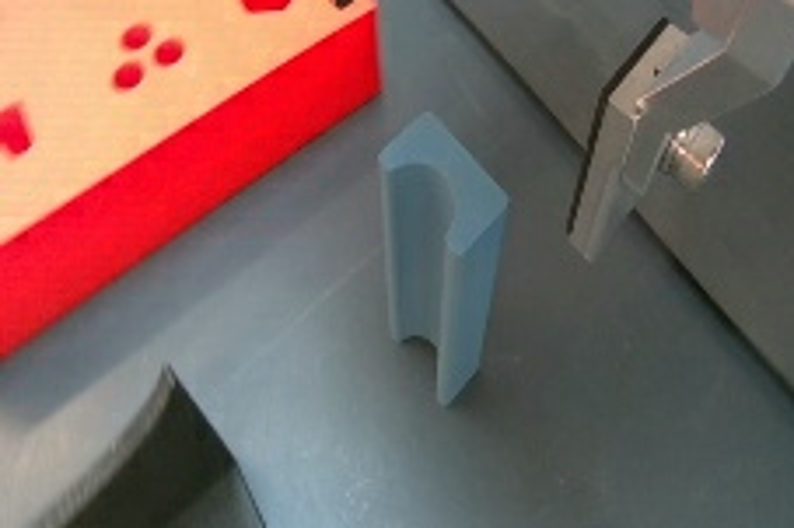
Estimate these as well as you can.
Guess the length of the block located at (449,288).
4.0 inches
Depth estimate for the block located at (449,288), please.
7.0 inches
